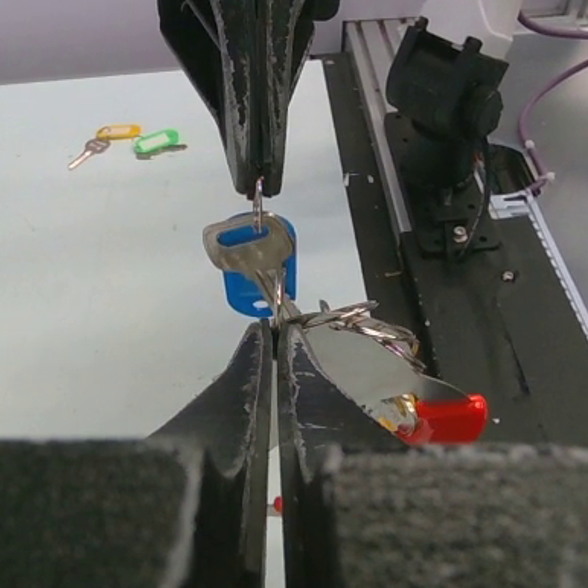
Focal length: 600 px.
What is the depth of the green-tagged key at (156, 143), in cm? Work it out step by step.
True span ≈ 5.0 cm
Edges: (132, 150), (178, 138)
Span in the image = √((178 - 132)² + (150 - 138)²) = 48 px
Distance = focal length · true span / span in the image = 600 · 5.0 / 48 = 62.5 cm
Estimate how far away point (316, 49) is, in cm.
79.1
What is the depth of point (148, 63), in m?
0.796
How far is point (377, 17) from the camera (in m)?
0.775
